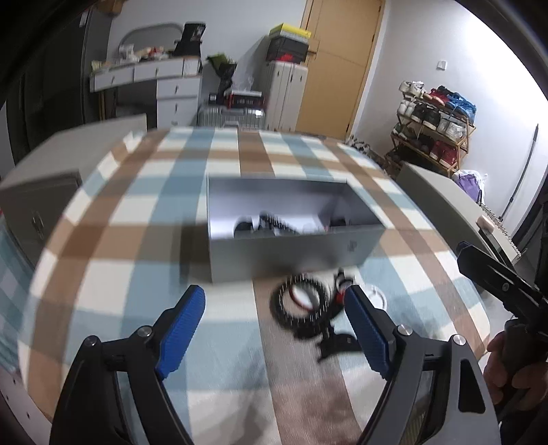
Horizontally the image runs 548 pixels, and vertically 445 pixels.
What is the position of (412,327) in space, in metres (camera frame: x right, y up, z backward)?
(0.157, -0.106, -0.186)

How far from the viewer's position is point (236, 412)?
0.11 metres

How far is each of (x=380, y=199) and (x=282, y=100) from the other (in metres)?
1.44

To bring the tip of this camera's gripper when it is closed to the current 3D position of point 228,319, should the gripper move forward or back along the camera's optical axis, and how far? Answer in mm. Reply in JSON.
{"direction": "forward", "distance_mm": 39}

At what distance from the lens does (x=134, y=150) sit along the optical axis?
381 mm

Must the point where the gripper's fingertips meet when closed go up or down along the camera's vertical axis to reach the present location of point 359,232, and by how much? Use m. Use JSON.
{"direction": "up", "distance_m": 0.037}

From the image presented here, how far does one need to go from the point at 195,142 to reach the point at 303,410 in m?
0.52

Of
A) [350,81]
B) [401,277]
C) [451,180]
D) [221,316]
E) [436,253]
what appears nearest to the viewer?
[221,316]

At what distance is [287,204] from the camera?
0.27 metres

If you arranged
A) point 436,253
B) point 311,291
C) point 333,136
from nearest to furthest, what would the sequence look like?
point 311,291 < point 436,253 < point 333,136

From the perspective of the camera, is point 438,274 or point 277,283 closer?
point 277,283

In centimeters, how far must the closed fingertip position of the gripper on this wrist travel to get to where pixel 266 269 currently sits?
6.5

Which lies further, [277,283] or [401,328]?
[277,283]

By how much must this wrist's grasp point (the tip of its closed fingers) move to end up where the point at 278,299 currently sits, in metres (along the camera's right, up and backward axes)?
(0.004, -0.025, -0.056)

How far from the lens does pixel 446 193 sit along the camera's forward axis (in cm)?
42.6

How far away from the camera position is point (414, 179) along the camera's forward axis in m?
0.49

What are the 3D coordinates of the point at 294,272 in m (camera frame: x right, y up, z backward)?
(0.020, -0.039, -0.212)

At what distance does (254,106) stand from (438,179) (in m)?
1.23

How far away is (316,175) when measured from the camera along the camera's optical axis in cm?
40.9

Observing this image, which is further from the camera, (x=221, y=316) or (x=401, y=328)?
(x=221, y=316)

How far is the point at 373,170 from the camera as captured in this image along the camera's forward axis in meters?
0.52

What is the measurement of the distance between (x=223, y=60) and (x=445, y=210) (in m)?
1.81

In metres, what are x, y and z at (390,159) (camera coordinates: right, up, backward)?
(1.000, 0.640, -1.536)

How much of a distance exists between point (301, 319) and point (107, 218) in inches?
10.81

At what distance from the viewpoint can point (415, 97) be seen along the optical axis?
110.9cm

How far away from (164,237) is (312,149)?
44.5 centimetres

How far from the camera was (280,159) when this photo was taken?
1.423 feet
